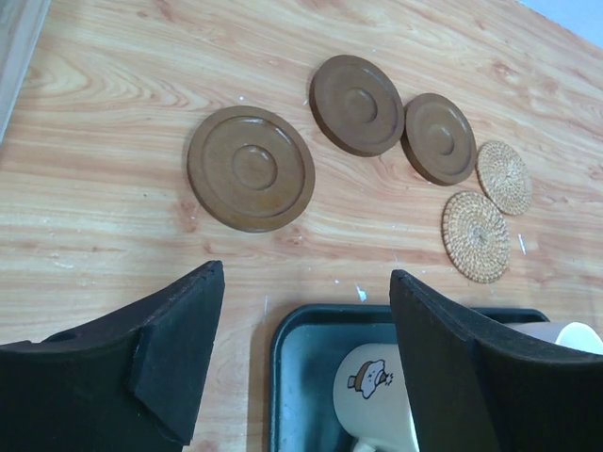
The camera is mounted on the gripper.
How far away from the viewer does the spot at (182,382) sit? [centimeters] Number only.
10.5

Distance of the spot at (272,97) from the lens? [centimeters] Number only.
34.0

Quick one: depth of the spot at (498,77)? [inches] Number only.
20.3

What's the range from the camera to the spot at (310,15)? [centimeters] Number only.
38.3

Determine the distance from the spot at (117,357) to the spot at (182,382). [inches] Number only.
1.6

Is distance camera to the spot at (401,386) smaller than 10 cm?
No.

